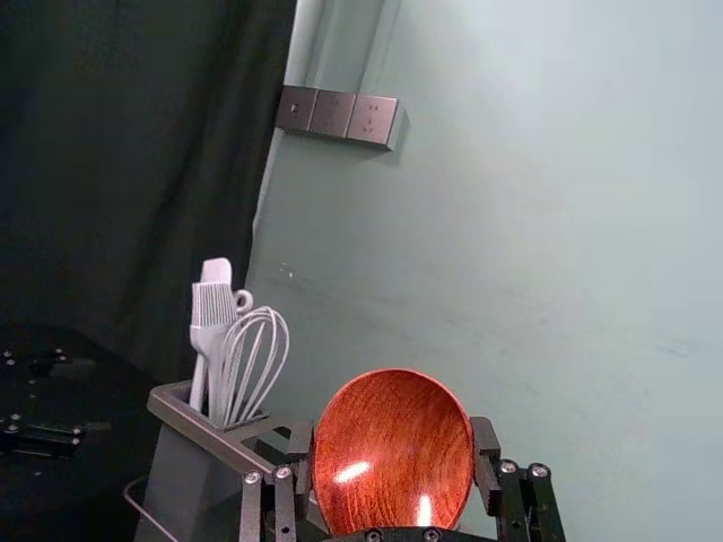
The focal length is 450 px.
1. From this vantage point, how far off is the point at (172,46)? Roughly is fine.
approximately 0.77 m
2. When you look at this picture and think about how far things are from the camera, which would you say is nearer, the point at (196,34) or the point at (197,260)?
the point at (196,34)
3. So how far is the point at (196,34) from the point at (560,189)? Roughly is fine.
approximately 0.69 m
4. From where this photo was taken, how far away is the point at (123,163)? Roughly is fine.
approximately 0.77 m
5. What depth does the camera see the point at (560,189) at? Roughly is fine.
approximately 0.72 m
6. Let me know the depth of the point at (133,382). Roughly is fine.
approximately 0.70 m
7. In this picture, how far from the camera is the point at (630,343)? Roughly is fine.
approximately 0.67 m
